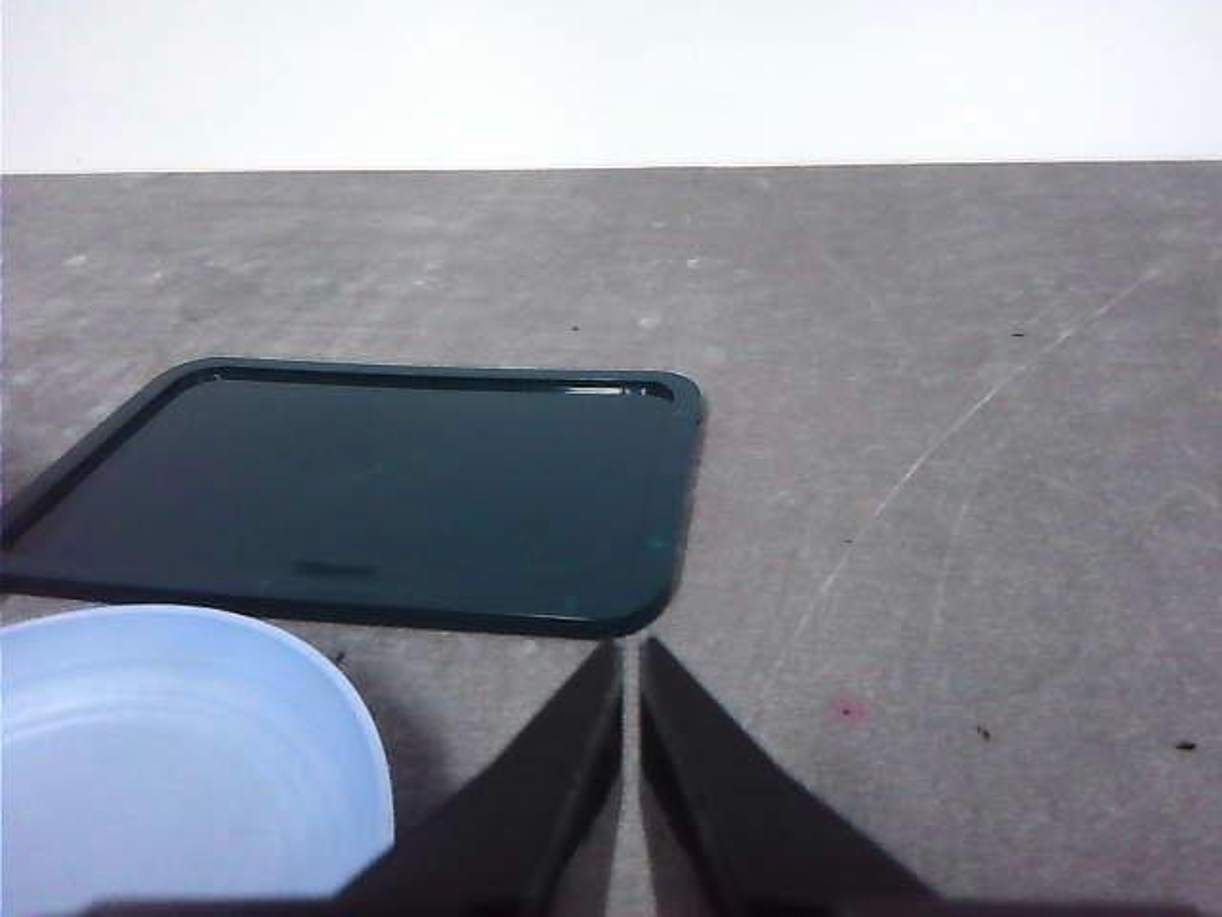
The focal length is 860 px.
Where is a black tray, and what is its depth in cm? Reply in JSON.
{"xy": [325, 491], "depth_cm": 34.4}
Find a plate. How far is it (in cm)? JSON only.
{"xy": [193, 755], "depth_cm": 25.2}
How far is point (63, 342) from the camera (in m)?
0.483
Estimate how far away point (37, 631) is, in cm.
26.1
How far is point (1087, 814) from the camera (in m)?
0.222
